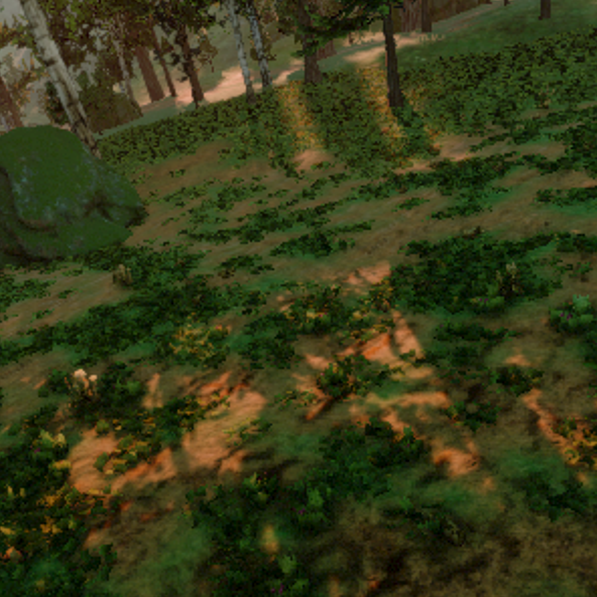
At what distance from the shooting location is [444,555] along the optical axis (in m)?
7.33

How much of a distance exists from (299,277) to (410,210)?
5.36 meters

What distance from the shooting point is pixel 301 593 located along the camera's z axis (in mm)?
6881

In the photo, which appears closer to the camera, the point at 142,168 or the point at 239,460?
the point at 239,460

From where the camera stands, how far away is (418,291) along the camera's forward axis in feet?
52.3

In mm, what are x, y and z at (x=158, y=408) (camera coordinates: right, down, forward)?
(-2701, 2113, 11941)

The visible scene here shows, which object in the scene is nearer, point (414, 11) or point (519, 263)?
point (519, 263)

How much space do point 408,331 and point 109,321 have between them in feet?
26.0

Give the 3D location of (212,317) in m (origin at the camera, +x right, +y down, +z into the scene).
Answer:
(-2.20, 0.54, 16.14)

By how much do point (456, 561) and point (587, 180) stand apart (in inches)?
616

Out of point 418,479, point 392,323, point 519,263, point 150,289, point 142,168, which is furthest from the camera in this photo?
point 142,168

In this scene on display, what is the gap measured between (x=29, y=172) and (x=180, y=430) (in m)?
21.1

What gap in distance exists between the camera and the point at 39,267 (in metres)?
25.4

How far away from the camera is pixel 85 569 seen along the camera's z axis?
7.93 metres

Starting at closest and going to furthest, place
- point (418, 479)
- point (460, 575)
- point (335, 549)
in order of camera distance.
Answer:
point (460, 575)
point (335, 549)
point (418, 479)

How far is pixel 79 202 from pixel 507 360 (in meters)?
20.9

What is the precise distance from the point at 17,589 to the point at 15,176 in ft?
77.7

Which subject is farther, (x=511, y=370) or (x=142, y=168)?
(x=142, y=168)

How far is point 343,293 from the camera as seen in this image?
16671 millimetres

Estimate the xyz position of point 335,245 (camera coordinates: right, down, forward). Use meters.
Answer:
(0.97, -1.42, 20.10)

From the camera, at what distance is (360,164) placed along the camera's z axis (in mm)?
28781

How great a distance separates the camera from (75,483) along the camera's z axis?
998 cm

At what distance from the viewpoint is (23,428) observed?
12.1 m
